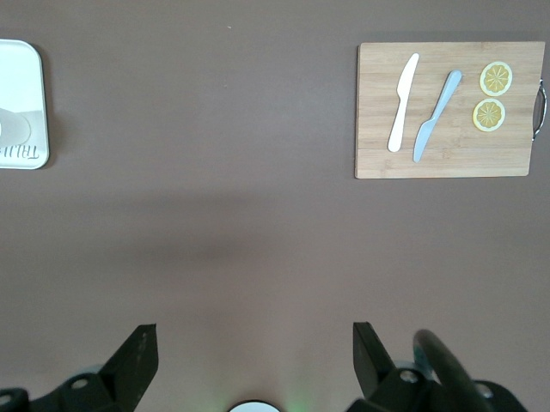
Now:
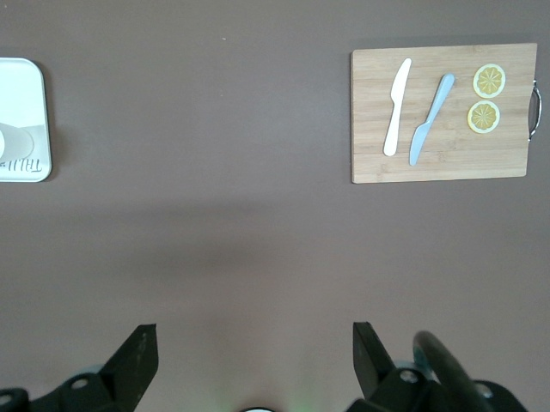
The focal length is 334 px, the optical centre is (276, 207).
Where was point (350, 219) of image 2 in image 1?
[352, 214]
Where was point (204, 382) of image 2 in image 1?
[202, 374]
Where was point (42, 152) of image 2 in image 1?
[39, 138]
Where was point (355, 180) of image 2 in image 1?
[358, 175]
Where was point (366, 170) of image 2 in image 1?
[370, 165]
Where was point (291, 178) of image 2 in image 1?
[294, 171]
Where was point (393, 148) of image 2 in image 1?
[397, 144]
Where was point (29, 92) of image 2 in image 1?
[27, 76]
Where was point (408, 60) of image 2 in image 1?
[416, 55]
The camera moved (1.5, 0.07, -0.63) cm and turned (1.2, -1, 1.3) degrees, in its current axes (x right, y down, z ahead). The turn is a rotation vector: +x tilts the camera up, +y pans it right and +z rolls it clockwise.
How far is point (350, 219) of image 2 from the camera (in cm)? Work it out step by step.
Same point in image 1: (352, 214)
Lens distortion: small
Without the rotation = (352, 214) rotated by (-1.2, 1, -1.3) degrees = (358, 219)
Parallax in x = 358 − 350 = 8 px, too small to triangulate
Depth ≈ 64.8 cm
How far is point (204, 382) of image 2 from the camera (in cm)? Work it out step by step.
Same point in image 1: (202, 374)
Lens distortion: small
Without the rotation = (202, 374) rotated by (-1.2, 1, -1.3) degrees = (211, 384)
Parallax in x = 211 − 204 = 7 px, too small to triangulate
Depth ≈ 69.7 cm
